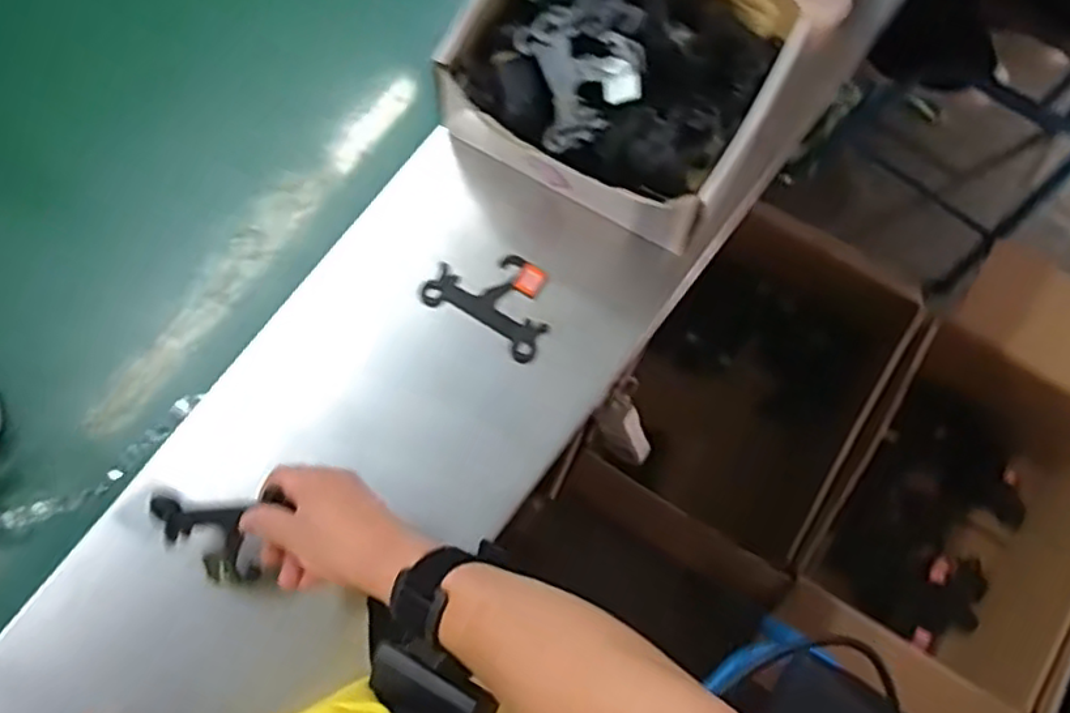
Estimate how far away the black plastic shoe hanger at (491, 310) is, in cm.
61.7
